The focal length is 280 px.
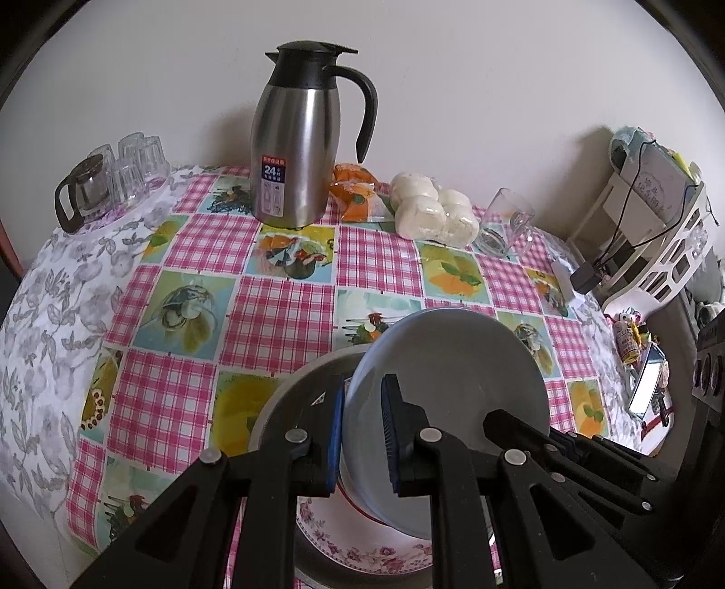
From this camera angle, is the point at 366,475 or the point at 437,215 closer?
the point at 366,475

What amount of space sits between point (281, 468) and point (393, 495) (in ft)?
0.220

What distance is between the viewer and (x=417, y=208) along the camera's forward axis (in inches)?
15.46

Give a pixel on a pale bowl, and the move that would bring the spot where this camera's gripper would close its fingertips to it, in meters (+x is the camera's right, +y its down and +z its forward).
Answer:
(458, 376), offset (0.056, 0.003, 0.021)

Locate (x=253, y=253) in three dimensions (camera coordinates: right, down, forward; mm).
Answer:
(-149, -81, 357)

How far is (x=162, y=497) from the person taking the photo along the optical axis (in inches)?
1.82

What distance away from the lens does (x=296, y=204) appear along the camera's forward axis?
0.374 m

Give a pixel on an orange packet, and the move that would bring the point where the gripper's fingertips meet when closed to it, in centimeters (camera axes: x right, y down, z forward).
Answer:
(356,194), offset (-0.8, -22.1, 28.5)

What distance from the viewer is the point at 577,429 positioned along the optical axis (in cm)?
30.9

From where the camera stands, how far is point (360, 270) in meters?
0.382

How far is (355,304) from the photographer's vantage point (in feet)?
1.145

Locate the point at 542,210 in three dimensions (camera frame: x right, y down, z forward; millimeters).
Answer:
(497, -278, 610)

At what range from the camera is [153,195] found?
37.6cm

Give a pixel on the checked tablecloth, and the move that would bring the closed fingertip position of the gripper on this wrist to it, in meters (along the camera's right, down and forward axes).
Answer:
[276, 312], offset (-0.100, -0.034, 0.189)

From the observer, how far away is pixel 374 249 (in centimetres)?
41.1

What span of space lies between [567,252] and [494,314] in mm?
462

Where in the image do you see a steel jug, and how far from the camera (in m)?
[295, 140], 0.296 m

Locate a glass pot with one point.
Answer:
[81, 194]

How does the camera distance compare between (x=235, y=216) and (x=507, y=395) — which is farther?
(x=235, y=216)

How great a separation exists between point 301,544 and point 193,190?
545mm

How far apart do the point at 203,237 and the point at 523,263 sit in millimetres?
589

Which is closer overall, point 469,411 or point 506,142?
point 469,411
